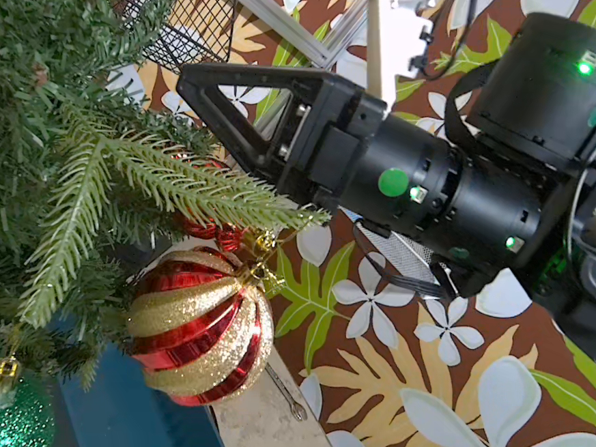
d(the surface at 20,214, the surface at 549,422) (centimeters): 71.2
d(the surface at 329,79, the surface at 150,316) (centimeters): 13.6
d(the surface at 558,242, the surface at 558,194) (centimeters): 2.3
lens-to-surface at 20,214 distance (centimeters): 19.4
distance camera to the surface at 256,157 (centimeters): 23.7
estimated depth of the surface at 329,79 (centimeters): 21.6
